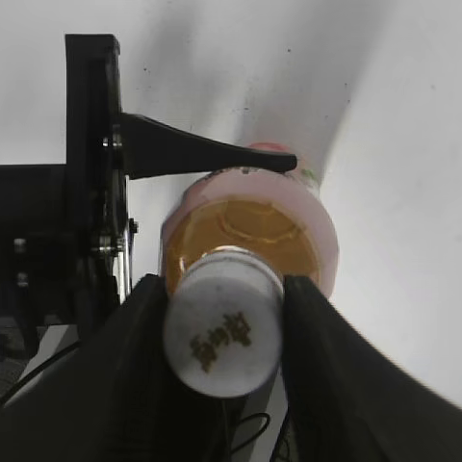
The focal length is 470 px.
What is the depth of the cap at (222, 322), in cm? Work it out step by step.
Actual size: about 3.6 cm
Edges: (220, 398), (225, 249)
Size in pixels = sqrt((225 - 220)^2 + (398 - 249)^2) = 149 px
Distance from the camera = focal length * actual size / size in pixels = 470 * 3.6 / 149 = 11.4 cm
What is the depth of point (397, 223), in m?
0.316
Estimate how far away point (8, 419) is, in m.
0.065
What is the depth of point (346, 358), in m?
0.081
